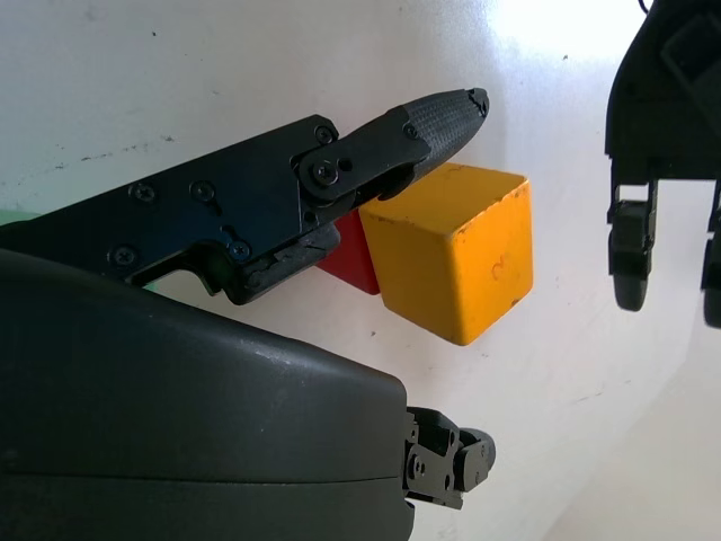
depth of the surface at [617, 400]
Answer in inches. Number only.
25.1
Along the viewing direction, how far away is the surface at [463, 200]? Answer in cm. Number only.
15.5
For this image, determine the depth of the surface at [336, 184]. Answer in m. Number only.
0.091
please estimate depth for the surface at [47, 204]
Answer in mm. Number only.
148
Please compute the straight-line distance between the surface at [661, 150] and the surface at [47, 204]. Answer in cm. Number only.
29.6
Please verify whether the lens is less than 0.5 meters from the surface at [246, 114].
Yes.
